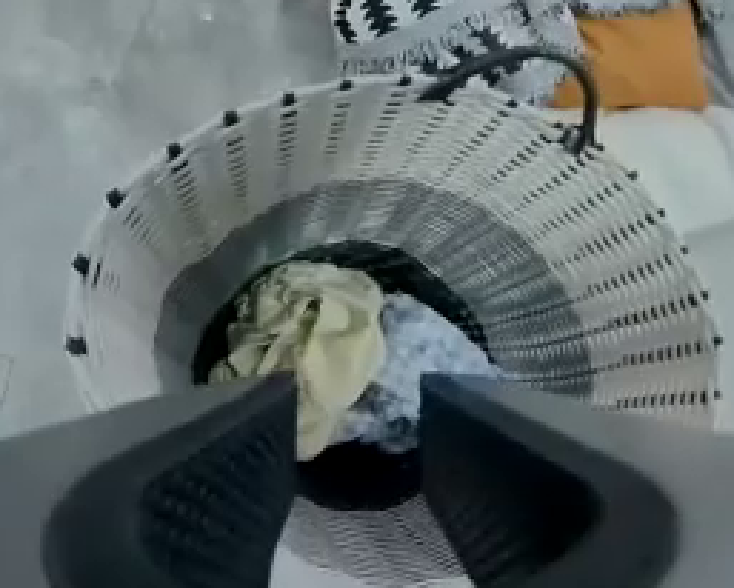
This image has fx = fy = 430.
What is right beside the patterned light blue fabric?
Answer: A crumpled pale yellow cloth is next to it.
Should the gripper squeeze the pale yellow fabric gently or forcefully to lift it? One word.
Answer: Gently
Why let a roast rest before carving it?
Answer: Resting helps the meat hold on to its juices when it's cut.
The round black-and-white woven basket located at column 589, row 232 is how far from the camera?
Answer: approximately 0.374 m
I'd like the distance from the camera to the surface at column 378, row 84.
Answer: approximately 0.253 m
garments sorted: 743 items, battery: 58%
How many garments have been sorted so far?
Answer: 743 items have been sorted so far.
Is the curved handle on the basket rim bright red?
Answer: No, the handle on the rim is dark, close to black.
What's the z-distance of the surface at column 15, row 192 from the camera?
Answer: approximately 0.544 m
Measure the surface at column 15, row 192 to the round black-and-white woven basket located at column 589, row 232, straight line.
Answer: approximately 0.771 m
